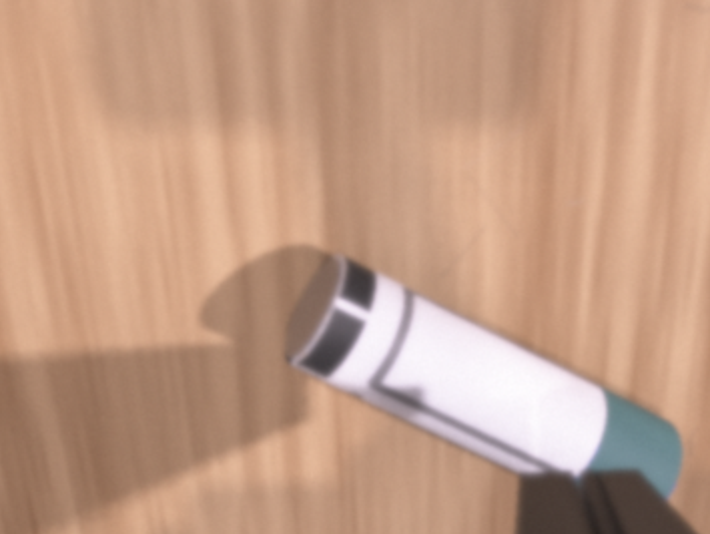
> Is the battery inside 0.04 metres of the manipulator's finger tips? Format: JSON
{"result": true}
